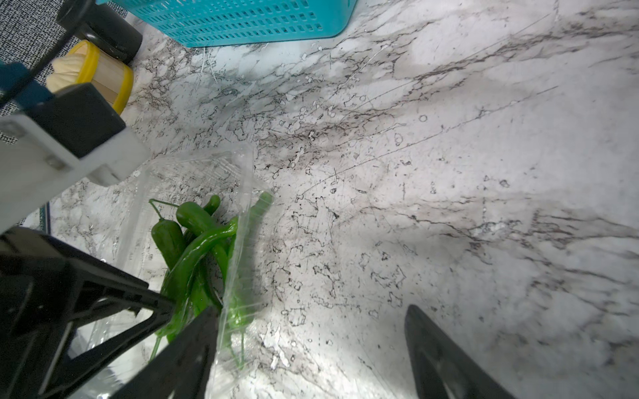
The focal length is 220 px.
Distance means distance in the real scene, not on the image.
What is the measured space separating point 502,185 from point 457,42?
114 millimetres

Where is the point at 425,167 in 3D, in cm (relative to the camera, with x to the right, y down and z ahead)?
(8.2, -1.7, 16.0)

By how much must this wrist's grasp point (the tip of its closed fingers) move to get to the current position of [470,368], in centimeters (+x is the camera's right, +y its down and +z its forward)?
(4.6, -0.3, -3.0)

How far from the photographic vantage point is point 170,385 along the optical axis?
2.48 inches

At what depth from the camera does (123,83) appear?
413 mm

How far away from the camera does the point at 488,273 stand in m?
0.128

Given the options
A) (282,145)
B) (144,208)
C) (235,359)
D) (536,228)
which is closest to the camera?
(536,228)

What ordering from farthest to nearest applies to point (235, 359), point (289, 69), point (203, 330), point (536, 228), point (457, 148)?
point (289, 69) > point (235, 359) > point (457, 148) > point (536, 228) > point (203, 330)

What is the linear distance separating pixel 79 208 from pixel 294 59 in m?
0.421

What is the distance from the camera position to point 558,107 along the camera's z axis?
0.137 metres

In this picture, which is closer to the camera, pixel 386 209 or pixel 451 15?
pixel 386 209

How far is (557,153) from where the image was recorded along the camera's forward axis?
5.15 inches

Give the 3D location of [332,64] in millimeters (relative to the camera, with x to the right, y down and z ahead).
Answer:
(22, -122, 226)

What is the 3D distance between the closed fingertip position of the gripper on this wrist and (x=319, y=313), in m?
0.072

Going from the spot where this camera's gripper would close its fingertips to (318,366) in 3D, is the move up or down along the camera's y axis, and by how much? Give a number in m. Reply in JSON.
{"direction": "down", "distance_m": 0.058}

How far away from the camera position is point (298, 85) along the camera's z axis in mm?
238

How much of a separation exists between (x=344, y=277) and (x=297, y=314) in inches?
1.77

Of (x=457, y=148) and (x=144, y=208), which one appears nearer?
(x=457, y=148)

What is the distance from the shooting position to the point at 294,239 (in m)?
0.187

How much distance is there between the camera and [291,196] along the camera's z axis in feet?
0.660

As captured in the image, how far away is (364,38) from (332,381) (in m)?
0.267

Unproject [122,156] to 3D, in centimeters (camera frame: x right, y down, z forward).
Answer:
(-10.2, -1.9, 12.1)

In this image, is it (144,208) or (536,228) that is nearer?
(536,228)

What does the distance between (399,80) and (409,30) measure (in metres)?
0.049

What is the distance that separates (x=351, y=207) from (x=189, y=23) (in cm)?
30.0

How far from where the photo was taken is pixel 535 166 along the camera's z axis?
13.3cm

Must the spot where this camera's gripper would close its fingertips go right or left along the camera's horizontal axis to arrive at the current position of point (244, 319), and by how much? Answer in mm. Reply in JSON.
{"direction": "left", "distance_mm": 53}
